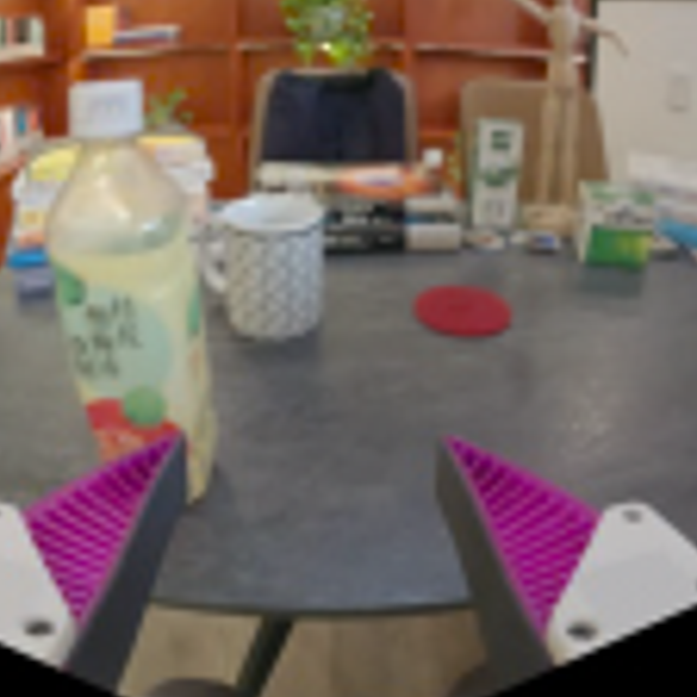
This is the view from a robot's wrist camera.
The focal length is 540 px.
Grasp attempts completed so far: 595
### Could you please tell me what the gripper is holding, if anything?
Nothing; the jaws are open

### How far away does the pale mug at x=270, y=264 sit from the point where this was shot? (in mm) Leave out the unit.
389

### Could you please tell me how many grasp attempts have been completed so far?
595 grasp attempts

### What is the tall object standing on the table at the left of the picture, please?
A plastic drink bottle

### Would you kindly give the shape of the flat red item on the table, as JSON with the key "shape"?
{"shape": "round"}

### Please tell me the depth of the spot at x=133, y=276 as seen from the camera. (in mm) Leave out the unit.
197

